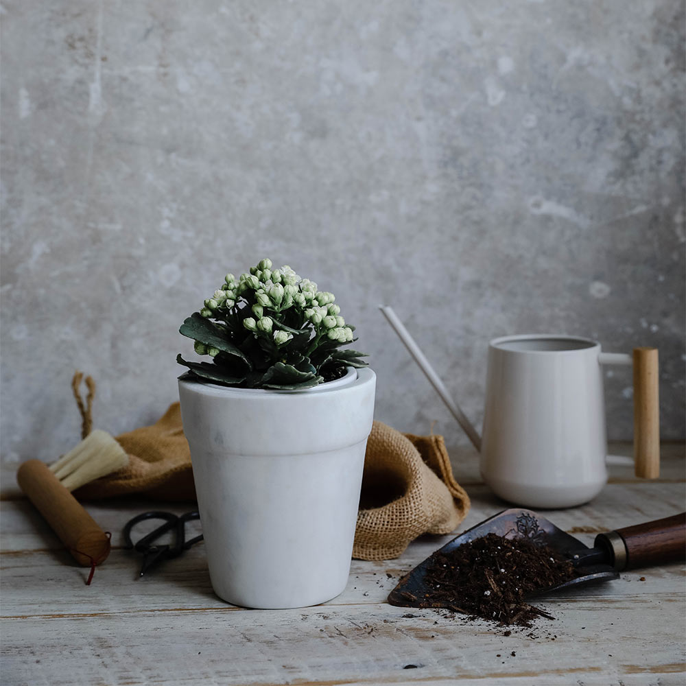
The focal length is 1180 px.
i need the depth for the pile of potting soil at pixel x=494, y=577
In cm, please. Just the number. 82.6
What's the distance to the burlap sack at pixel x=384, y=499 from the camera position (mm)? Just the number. 988
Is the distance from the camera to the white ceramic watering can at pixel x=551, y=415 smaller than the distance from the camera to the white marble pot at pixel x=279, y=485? No.
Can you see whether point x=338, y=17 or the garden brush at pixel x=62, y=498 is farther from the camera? point x=338, y=17
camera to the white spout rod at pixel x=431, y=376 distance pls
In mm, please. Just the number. 999
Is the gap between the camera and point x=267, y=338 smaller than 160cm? Yes.
